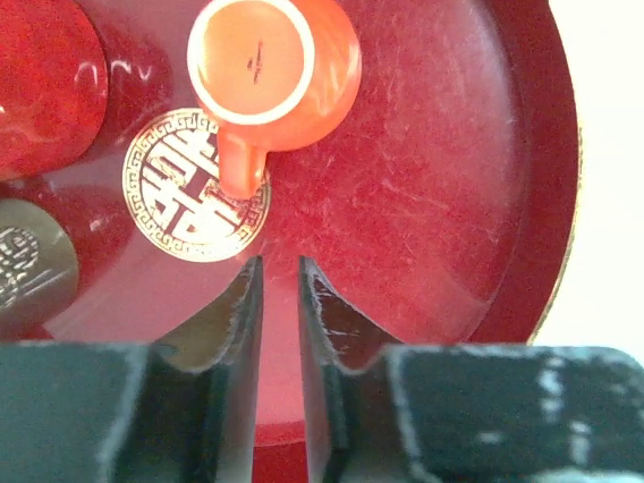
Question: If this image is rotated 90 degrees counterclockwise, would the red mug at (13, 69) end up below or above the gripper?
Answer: below

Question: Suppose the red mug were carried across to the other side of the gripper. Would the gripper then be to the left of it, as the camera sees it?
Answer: yes

